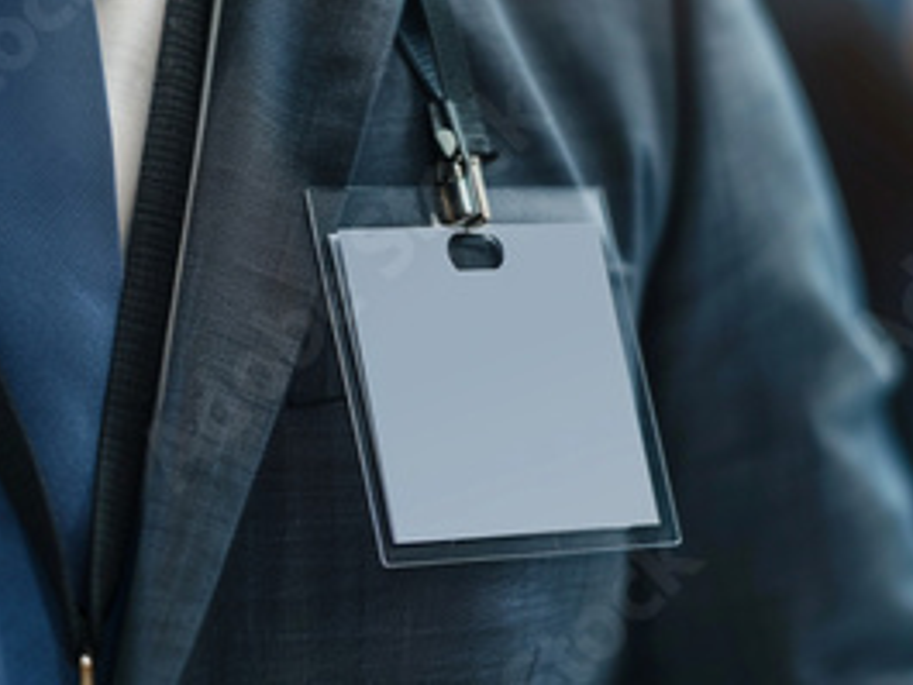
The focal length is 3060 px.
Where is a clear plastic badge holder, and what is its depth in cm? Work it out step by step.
Pixel: (490, 376)
Edge pixels: (387, 187), (583, 549)
Apparent size = √((583 − 387)² + (549 − 187)²) = 412 px
True size ≈ 11.9 cm
Depth = focal length × true size ÷ apparent size = 3060 × 11.9 ÷ 412 = 88.4 cm
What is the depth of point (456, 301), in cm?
88.5
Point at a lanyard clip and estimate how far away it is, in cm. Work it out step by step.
Pixel: (459, 173)
Edge pixels: (446, 101), (470, 225)
Apparent size = √((470 − 446)² + (225 − 101)²) = 126 px
True size ≈ 3.7 cm
Depth = focal length × true size ÷ apparent size = 3060 × 3.7 ÷ 126 = 89.9 cm
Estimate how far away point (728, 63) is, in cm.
99.5
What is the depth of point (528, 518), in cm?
87.1
